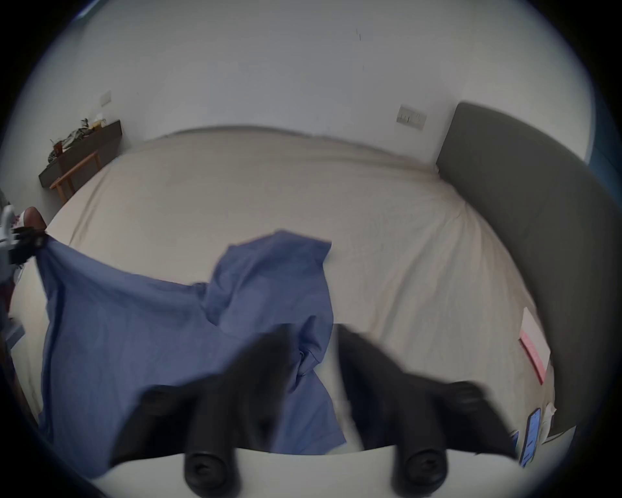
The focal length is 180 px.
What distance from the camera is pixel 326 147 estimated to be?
72.9 centimetres

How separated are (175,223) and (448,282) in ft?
1.813

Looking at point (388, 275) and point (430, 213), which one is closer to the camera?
point (388, 275)

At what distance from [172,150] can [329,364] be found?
953mm

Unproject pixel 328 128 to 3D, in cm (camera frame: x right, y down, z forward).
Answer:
(9.6, -66.6, 87.1)

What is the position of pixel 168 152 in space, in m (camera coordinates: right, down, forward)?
(-0.635, -0.435, 0.586)

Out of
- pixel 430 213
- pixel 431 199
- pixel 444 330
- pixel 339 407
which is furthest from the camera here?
pixel 431 199

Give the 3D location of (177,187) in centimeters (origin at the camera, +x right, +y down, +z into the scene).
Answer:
(-35.5, -16.4, 39.0)

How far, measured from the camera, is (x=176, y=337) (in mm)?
174

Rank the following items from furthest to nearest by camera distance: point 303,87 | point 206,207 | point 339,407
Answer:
1. point 303,87
2. point 206,207
3. point 339,407

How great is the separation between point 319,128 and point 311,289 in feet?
3.135

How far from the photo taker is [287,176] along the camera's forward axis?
476 mm

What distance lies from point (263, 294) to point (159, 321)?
154 mm

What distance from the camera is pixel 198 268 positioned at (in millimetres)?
246

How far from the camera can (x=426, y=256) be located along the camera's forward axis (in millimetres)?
333

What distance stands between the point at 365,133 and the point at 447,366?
3.551 feet

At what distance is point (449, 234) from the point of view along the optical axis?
15.98 inches

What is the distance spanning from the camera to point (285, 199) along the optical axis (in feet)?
1.305

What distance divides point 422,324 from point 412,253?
0.495ft

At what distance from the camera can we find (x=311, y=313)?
21.3 cm

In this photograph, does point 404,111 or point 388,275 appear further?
point 404,111

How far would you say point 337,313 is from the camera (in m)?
0.232

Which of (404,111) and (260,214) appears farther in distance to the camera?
(404,111)
